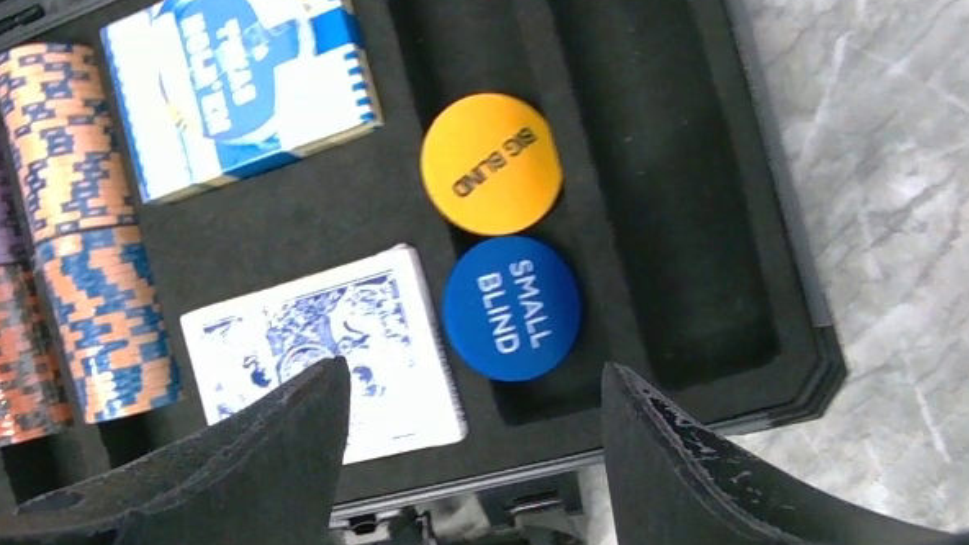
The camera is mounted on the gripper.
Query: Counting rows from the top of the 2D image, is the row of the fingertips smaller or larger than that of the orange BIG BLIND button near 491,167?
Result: Larger
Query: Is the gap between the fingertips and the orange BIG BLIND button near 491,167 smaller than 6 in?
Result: Yes
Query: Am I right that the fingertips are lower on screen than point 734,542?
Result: No
